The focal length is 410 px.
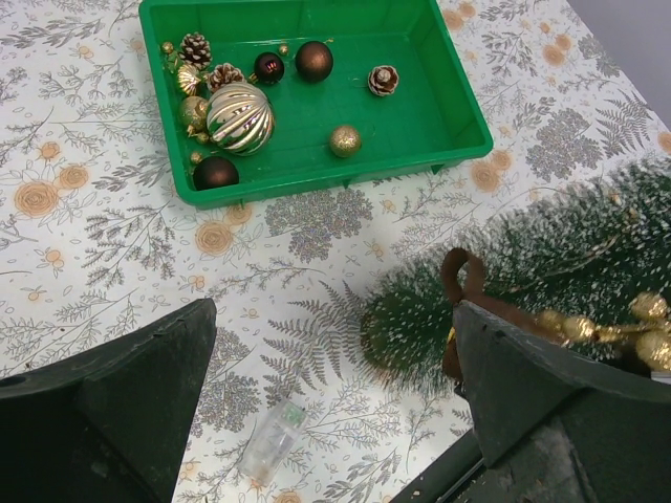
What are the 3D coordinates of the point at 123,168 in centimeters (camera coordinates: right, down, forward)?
(-23.6, -9.6, 44.7)

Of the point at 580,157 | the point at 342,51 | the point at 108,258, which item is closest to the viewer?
the point at 108,258

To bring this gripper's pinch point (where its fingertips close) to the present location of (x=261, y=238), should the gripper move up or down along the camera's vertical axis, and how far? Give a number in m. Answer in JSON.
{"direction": "up", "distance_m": 0.038}

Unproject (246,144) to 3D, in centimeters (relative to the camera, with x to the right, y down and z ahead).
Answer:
(-9.6, -11.9, 43.6)

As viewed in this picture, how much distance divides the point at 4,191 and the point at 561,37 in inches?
32.18

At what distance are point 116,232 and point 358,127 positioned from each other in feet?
1.024

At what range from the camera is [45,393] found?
6.4 cm

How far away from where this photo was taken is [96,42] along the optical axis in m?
0.481

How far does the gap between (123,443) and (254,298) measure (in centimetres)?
35.9

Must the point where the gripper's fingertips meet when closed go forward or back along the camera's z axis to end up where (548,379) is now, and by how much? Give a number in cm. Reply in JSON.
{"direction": "back", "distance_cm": 6.8}

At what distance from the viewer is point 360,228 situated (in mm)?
494

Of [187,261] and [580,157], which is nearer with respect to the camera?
[187,261]

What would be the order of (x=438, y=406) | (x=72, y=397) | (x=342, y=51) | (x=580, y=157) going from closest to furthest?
1. (x=72, y=397)
2. (x=438, y=406)
3. (x=342, y=51)
4. (x=580, y=157)

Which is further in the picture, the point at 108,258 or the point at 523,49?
the point at 523,49

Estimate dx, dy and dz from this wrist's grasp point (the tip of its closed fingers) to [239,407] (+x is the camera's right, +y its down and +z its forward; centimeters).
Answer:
(-9.6, 13.3, 26.0)

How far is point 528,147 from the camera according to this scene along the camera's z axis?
592mm

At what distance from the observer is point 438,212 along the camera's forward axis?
0.526m

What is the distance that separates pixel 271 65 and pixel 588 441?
507 millimetres

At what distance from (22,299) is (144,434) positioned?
1.289ft

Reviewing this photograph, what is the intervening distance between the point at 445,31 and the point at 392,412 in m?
0.480

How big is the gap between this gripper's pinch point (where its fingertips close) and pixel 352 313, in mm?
318

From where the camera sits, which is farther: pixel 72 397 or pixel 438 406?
pixel 438 406

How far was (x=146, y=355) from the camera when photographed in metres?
0.096

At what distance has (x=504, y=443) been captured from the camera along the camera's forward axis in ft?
0.336

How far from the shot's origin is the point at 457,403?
46.3cm

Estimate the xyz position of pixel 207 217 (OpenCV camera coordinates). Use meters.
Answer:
(-0.145, -0.042, 0.454)

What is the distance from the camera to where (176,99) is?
462 mm
